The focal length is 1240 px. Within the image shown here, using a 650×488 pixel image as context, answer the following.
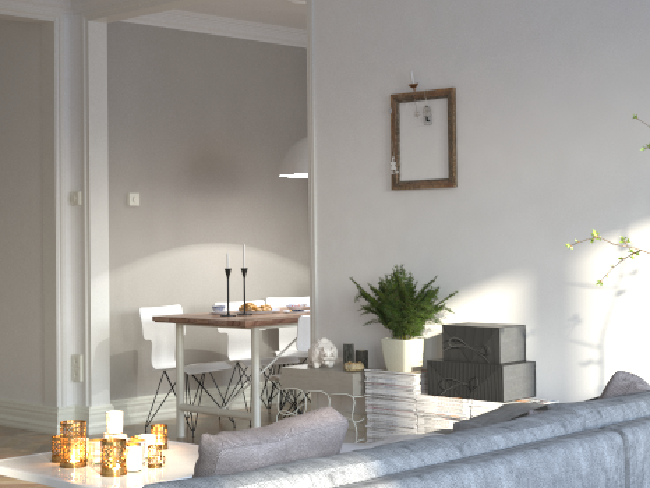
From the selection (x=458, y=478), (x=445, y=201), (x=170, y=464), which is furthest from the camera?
(x=445, y=201)

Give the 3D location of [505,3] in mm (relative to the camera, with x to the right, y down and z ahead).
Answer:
(819, -1091, 5565)

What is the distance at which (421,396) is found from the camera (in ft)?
18.4

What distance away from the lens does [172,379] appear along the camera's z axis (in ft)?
27.9

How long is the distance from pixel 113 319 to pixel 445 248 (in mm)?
3079

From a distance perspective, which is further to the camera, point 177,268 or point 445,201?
point 177,268

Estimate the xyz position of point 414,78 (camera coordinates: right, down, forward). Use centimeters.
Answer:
(43, -80, 595)

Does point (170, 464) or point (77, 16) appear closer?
point (170, 464)

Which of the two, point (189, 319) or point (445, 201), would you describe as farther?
point (189, 319)

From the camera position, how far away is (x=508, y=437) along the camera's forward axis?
313 cm

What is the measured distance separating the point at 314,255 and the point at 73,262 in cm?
217

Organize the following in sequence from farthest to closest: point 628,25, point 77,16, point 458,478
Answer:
point 77,16 → point 628,25 → point 458,478

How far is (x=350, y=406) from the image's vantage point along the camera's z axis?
627 centimetres

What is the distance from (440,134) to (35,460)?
262cm

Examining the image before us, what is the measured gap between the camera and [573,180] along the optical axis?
17.5ft

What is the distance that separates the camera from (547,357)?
544cm

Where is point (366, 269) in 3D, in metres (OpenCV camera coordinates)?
(0.21, 0.13, 6.18)

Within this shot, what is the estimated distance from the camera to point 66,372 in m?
7.88

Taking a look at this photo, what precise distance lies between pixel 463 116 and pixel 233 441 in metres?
3.35

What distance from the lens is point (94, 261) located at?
25.8ft

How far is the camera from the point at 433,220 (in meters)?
5.88

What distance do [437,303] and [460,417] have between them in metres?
0.65

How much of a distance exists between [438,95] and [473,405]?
1471mm
